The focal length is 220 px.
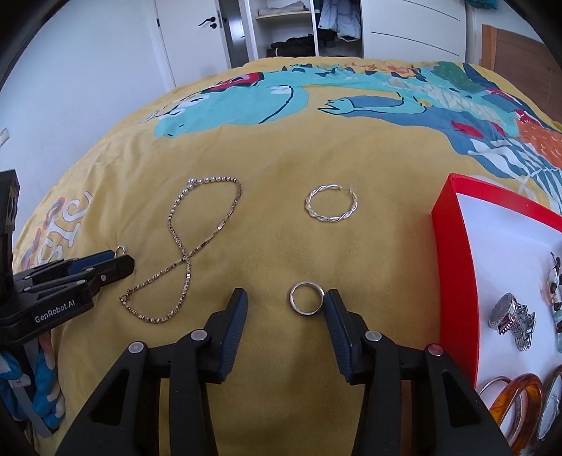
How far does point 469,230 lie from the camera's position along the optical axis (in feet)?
0.388

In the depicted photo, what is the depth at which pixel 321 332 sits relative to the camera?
0.332 feet

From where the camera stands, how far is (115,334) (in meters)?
0.104

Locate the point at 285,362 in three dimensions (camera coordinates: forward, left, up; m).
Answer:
(0.093, 0.000, -0.059)

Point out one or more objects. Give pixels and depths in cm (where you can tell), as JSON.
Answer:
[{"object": "watch", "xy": [511, 321]}, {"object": "twisted hoop", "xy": [331, 208]}, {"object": "plain silver band", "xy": [306, 297]}, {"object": "red tray", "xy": [453, 267], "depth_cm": 8.8}, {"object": "chain necklace", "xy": [197, 246]}]

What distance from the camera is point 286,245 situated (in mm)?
135

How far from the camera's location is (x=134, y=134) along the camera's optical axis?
35.1cm

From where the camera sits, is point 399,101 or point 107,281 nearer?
point 107,281

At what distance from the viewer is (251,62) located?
0.743 m

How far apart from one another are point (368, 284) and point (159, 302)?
128 mm

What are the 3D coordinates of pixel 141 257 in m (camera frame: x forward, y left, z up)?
(0.143, 0.114, -0.014)

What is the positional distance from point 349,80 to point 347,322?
518mm

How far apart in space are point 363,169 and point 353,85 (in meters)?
0.321

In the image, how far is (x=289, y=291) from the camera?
11.6 centimetres

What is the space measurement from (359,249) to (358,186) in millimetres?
60

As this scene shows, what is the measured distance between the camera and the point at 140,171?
0.227 meters

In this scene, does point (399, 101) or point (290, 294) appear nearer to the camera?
point (290, 294)

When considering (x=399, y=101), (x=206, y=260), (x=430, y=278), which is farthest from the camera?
(x=399, y=101)
